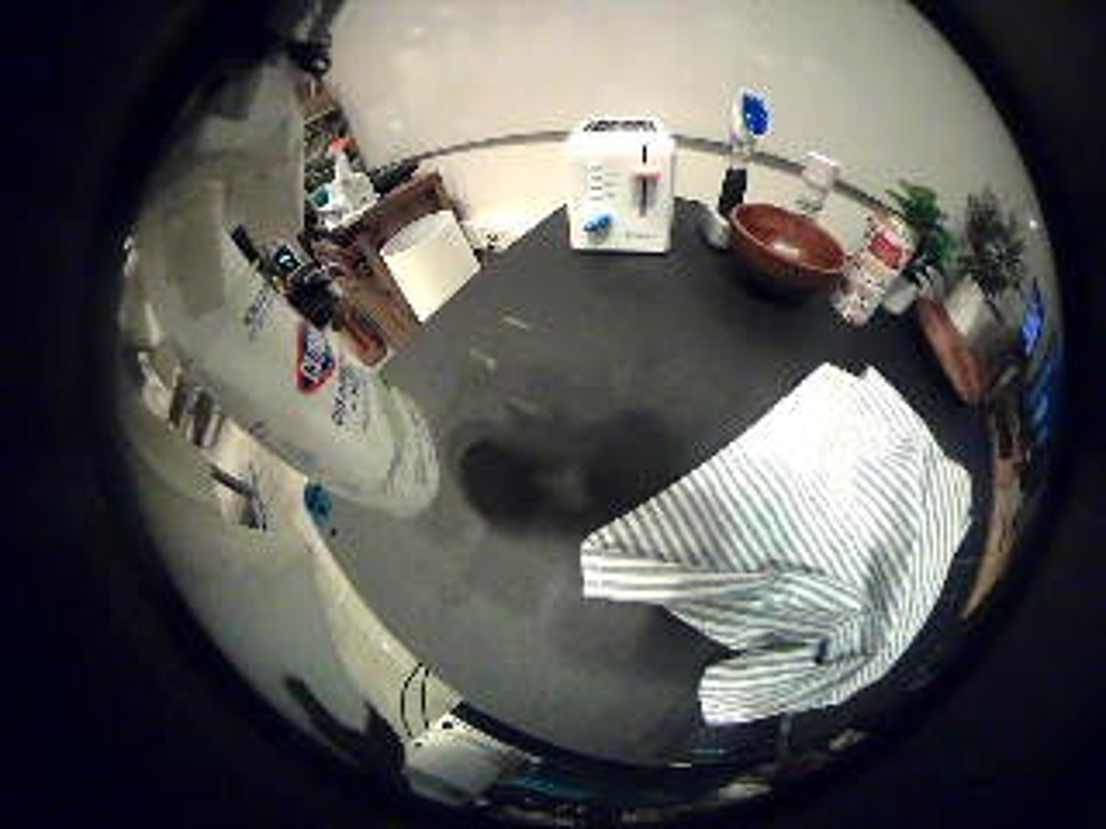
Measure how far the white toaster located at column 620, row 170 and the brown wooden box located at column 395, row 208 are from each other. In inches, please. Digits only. 35.5
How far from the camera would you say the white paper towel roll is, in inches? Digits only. 28.1
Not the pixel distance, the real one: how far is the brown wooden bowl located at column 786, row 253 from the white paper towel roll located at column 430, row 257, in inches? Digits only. 36.0
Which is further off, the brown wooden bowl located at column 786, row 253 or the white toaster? brown wooden bowl
